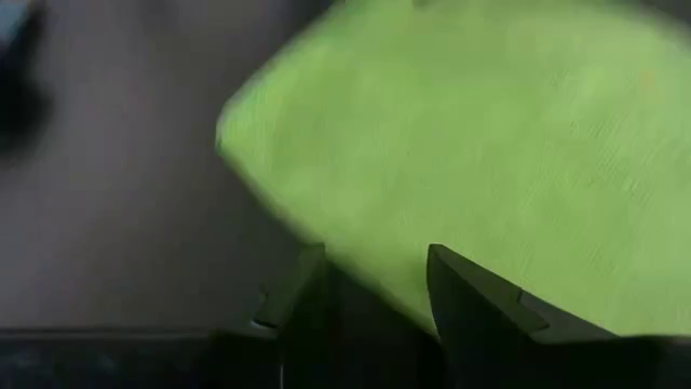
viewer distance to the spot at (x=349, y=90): 6 inches
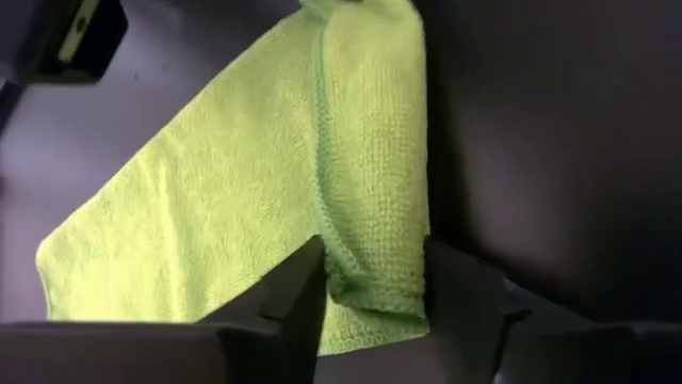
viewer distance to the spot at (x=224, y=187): 7 inches
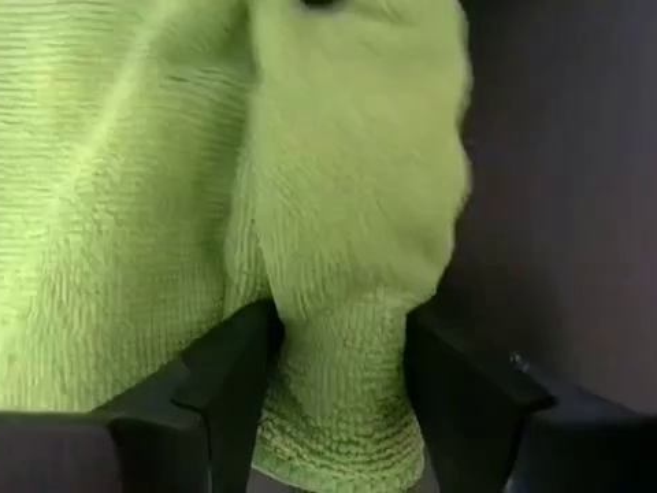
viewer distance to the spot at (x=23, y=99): 4 inches
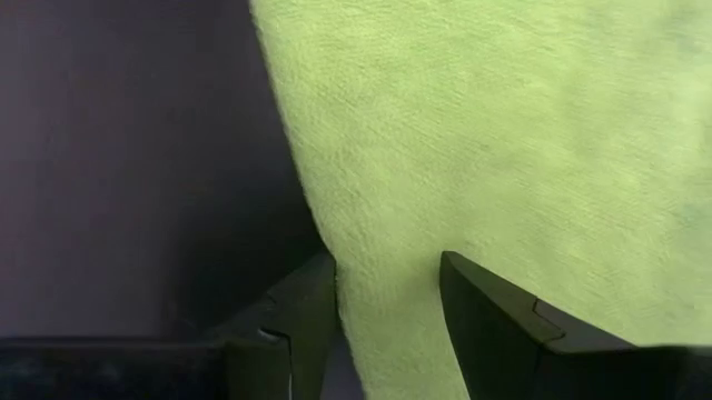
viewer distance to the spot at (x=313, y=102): 4 inches
